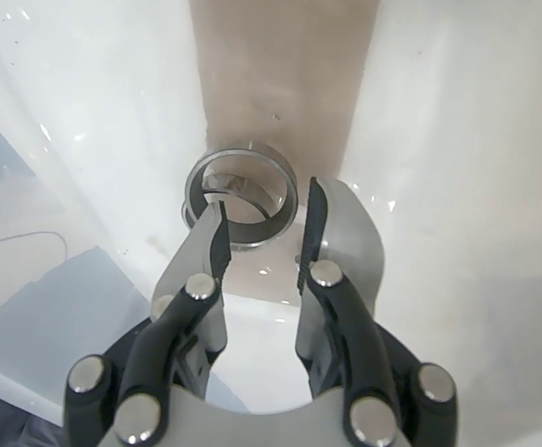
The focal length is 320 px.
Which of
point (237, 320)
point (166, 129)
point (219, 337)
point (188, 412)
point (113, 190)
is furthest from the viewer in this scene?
point (237, 320)

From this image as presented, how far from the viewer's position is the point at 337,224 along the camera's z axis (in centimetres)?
10.4

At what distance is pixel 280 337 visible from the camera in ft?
0.954

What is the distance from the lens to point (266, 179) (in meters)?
0.146

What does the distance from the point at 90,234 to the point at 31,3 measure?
14.2 cm

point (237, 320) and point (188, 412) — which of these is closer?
point (188, 412)

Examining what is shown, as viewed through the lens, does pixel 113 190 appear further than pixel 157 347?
Yes

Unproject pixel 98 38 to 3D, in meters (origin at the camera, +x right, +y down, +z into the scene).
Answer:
(-0.066, -0.071, 0.112)

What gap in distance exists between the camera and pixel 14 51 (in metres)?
0.118

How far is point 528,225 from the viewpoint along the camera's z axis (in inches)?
5.99

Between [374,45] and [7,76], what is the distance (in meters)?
0.157

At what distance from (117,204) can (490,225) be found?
19.7 centimetres

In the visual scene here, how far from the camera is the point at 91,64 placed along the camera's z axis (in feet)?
0.393

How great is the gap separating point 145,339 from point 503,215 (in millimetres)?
159

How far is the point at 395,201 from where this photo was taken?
0.152 m

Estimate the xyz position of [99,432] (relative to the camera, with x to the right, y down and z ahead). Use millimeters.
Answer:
(-34, 42, 61)

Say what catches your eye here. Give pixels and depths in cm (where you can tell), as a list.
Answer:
- metal ring [287, 175]
- brown card [282, 0]: 9.6 cm

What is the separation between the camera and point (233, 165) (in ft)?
0.472
